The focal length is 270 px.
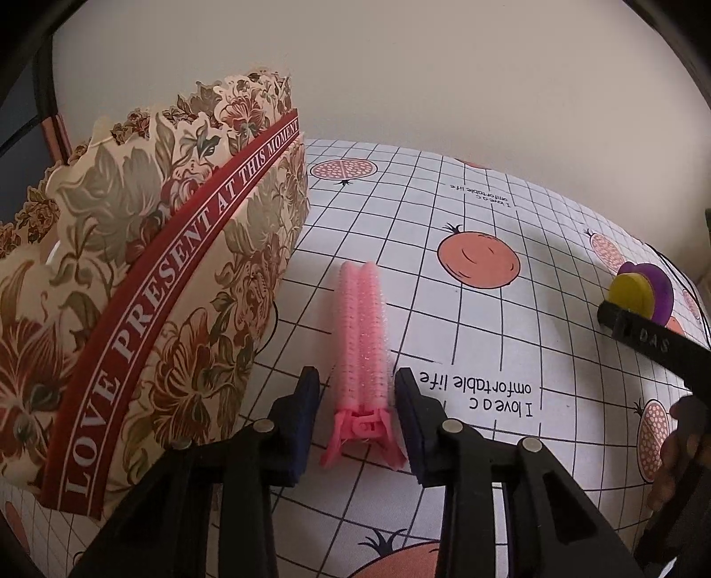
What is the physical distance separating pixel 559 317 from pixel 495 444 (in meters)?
0.142

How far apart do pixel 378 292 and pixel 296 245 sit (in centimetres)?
9.1

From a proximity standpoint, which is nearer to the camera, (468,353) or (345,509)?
(345,509)

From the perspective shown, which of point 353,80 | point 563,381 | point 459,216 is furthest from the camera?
point 353,80

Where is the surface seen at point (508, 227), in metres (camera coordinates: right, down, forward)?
(0.142, -0.071, 0.215)

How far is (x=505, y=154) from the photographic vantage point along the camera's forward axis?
0.314 meters

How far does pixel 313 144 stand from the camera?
0.328 meters

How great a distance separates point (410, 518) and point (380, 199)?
0.235 meters

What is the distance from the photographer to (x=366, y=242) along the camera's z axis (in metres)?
0.194

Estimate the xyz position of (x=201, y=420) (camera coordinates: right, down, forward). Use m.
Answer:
(-0.057, 0.043, 0.083)

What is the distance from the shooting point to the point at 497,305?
0.160m

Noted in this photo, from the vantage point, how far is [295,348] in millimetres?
141

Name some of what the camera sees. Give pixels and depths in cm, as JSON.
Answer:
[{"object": "tablecloth", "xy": [489, 338], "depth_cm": 14.5}, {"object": "pink hair clip", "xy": [362, 351], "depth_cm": 10.8}, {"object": "floral gift box", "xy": [147, 311], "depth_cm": 5.8}]

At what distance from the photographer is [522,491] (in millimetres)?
46

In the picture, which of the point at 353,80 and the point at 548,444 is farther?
the point at 353,80

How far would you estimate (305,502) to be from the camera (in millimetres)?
94

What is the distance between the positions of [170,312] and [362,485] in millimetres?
101

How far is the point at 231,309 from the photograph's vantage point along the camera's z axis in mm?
105
